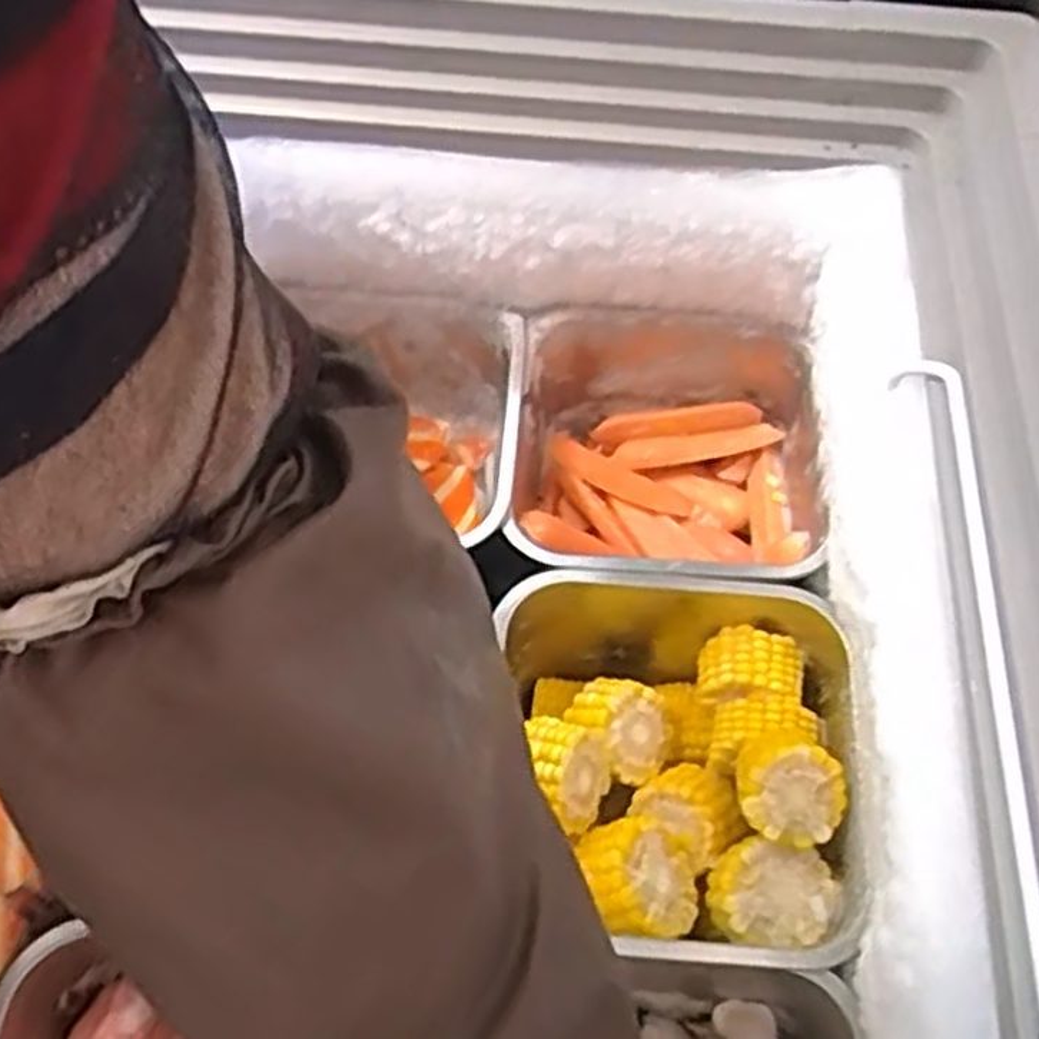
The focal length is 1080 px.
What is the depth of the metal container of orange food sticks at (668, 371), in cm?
60.2
